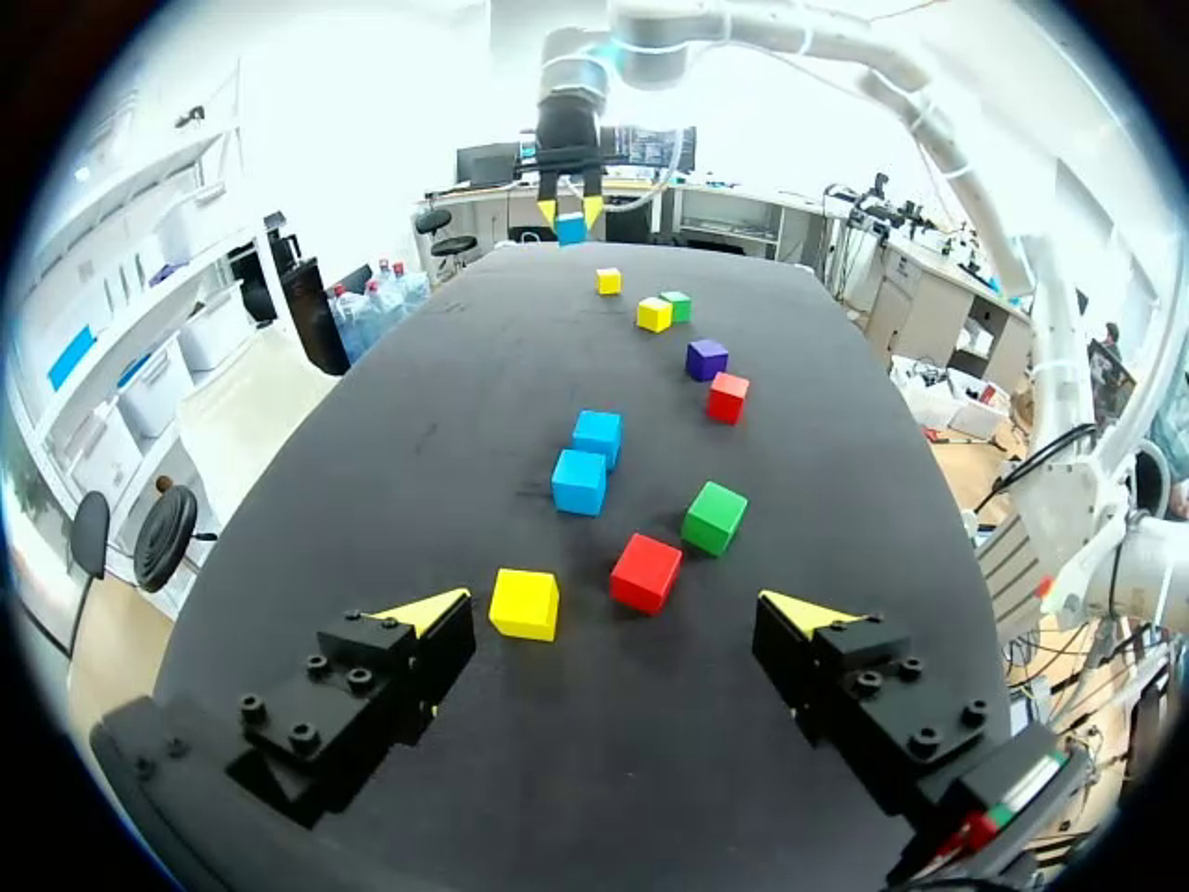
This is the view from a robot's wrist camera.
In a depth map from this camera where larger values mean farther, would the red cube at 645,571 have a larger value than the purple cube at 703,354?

no

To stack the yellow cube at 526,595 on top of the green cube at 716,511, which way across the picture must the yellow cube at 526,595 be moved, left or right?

right

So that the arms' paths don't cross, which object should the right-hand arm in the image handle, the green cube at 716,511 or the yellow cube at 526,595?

the green cube

